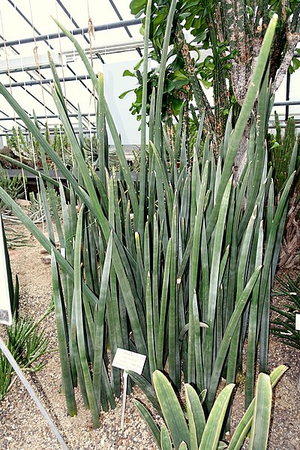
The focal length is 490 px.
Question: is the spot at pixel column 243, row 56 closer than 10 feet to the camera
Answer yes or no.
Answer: Yes.

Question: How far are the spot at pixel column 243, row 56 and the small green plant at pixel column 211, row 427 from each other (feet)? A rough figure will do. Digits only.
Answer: 4

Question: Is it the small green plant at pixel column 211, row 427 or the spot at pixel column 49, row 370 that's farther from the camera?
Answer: spot at pixel column 49, row 370

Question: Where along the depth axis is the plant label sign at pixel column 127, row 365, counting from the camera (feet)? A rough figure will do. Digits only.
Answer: 4

